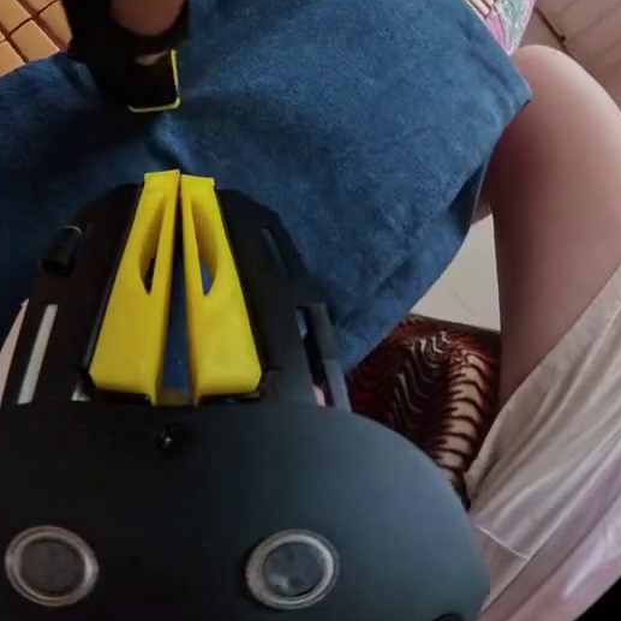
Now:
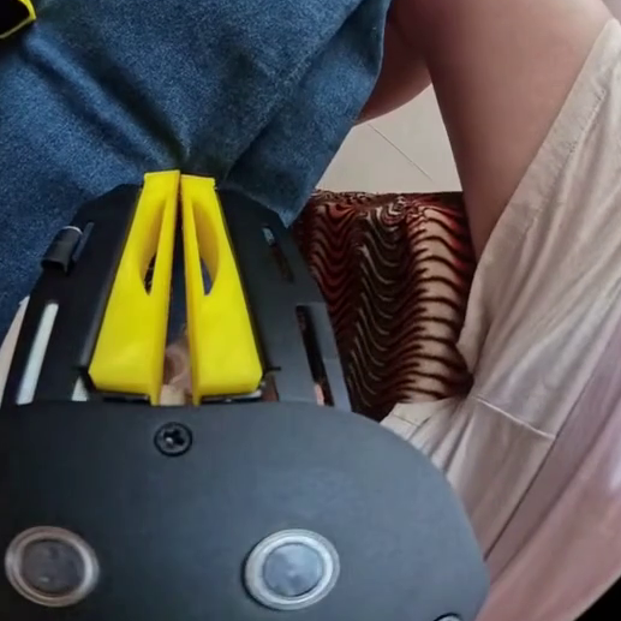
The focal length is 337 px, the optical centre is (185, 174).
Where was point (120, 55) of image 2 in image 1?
[260, 185]
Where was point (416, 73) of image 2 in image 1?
[476, 210]
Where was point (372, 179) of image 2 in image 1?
hidden
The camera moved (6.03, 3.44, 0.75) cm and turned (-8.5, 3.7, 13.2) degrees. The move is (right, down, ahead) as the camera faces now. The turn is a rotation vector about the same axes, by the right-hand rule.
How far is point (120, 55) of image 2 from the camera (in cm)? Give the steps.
Match in image 1: (260, 185)
Lens distortion: small
Without the rotation = (260, 185) rotated by (8.5, -3.7, -13.2) degrees = (233, 120)
Parallax in x = 233 - 120 = 113 px
Pixels from centre = 233 - 185 = 48 px
Depth = (focal length * move right - pixels from centre * move ahead) / parallax = (337 * 6.03 - 48 * 0.75) / 113 = (2032.11 - 36) / 113 = 1996.11 / 113 = 17.7 cm
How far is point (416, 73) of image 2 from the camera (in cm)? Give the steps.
Match in image 1: (476, 210)
Lens distortion: too large to triangulate
Depth by eye ~ 34.0 cm
